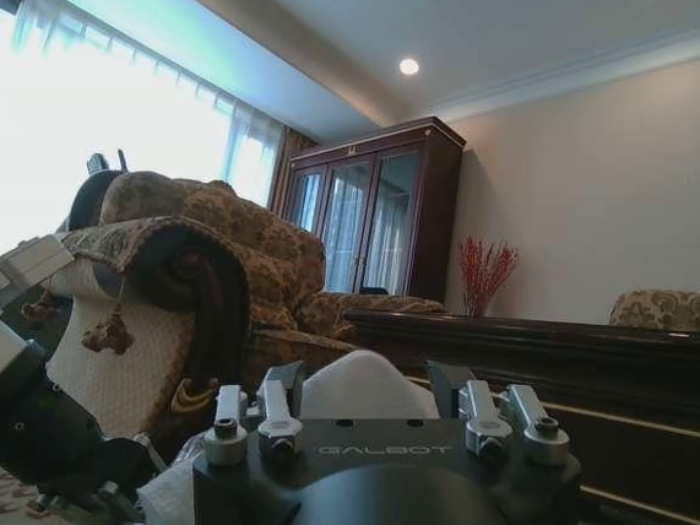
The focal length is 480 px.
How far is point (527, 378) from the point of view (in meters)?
0.671

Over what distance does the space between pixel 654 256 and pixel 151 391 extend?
2.548 m

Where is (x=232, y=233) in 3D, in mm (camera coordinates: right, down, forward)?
(-462, -112, 1881)

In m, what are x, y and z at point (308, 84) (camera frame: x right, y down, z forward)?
(-0.313, -1.336, 3.600)

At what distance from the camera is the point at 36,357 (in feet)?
0.929

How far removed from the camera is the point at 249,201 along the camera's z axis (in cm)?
203.9

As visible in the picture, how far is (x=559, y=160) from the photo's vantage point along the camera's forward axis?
3065mm

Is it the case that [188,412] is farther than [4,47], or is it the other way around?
[4,47]

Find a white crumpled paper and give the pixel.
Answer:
(357, 388)

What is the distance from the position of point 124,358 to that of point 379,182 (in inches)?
102.44

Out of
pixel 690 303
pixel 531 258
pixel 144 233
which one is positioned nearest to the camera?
pixel 144 233

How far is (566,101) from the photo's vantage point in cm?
314.2

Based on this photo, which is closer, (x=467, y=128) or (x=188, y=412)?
(x=188, y=412)

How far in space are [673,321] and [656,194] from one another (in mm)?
838

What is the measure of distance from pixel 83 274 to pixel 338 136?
3451 millimetres

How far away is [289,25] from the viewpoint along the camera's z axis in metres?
3.292

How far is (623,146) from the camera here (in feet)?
9.234

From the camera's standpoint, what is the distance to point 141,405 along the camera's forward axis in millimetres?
1114
